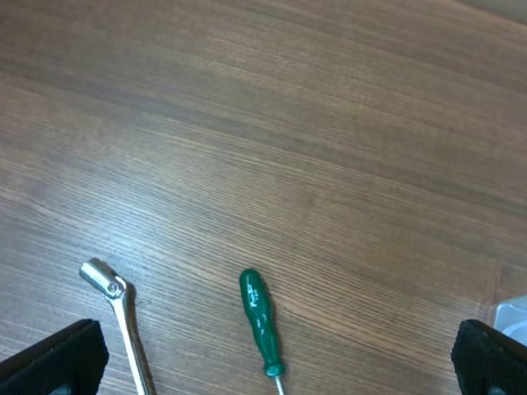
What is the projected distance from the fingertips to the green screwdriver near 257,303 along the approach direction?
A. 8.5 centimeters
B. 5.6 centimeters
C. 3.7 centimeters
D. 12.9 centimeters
D
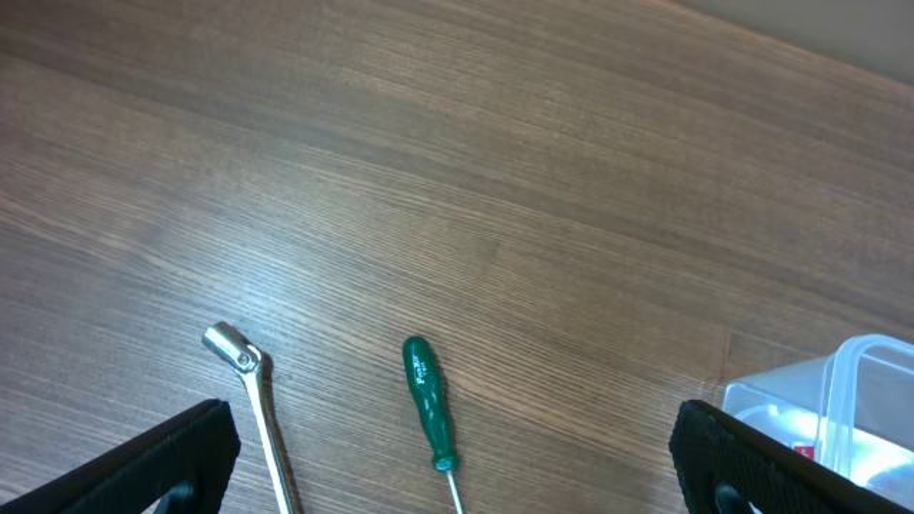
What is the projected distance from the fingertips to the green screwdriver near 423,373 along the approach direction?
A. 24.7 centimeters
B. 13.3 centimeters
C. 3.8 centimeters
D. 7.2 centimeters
B
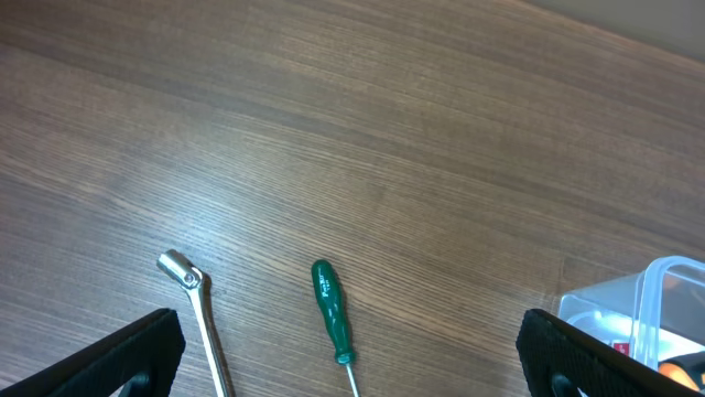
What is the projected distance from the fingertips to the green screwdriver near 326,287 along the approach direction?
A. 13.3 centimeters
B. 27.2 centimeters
A
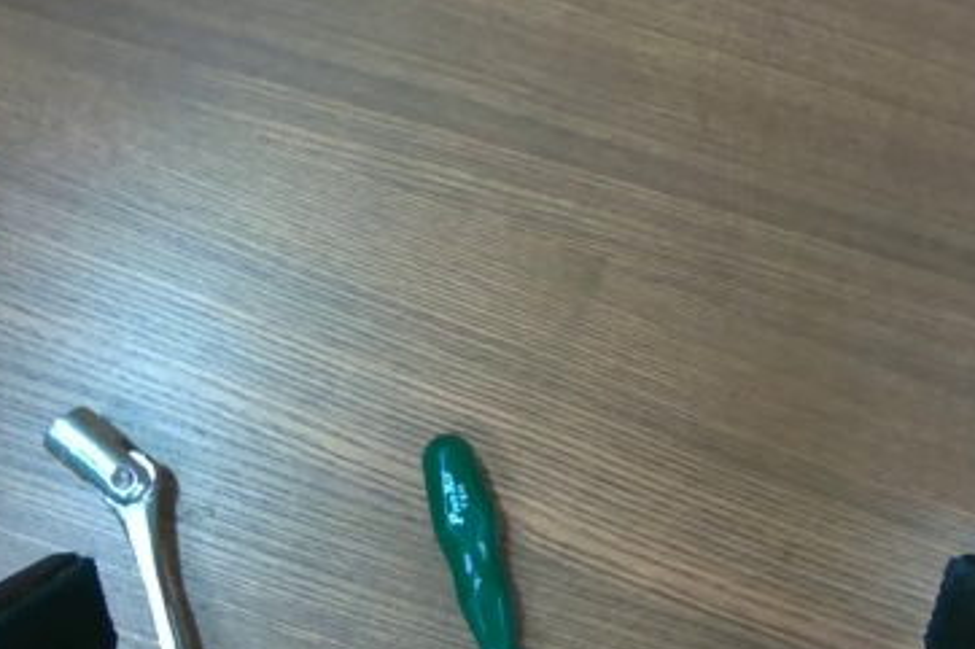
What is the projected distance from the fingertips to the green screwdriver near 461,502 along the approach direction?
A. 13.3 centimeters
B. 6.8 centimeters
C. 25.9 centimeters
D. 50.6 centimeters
A
